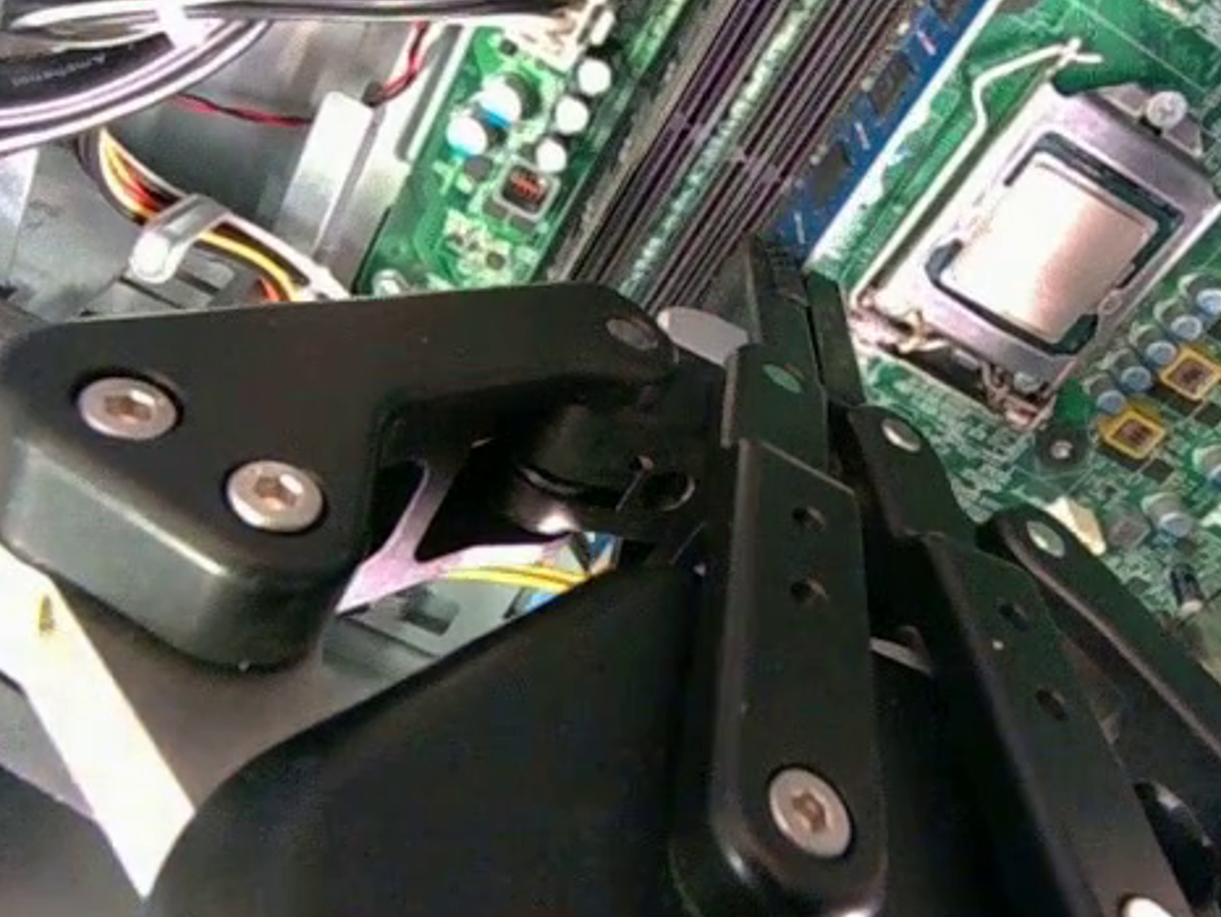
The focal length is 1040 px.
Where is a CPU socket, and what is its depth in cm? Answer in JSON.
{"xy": [1033, 247], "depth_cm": 20.6}
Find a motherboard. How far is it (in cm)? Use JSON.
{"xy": [1133, 85], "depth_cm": 19.1}
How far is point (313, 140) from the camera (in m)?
0.213
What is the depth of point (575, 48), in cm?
17.3
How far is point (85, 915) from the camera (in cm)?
20.3
